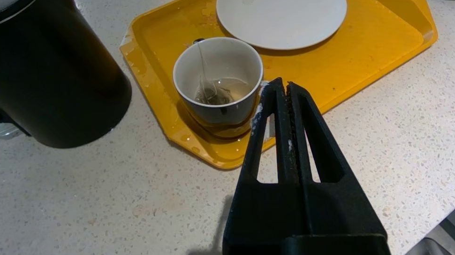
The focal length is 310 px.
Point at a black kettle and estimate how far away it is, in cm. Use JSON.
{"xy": [38, 68], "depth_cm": 27.8}
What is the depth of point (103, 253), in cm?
30.2
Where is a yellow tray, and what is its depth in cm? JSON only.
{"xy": [386, 32], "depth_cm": 46.4}
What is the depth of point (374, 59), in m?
0.435
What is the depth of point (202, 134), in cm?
35.9
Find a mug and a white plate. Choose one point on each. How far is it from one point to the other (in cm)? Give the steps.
Mug: at (232, 58), depth ≈ 33.9 cm
White plate: at (280, 0), depth ≈ 49.3 cm
Gap across the image ≈ 13.3 cm
Depth gap = 49.3 - 33.9 = 15.4 cm
Distance = √(gap across the image² + depth gap²) = √(13.3² + 15.4²) = 20.3 cm
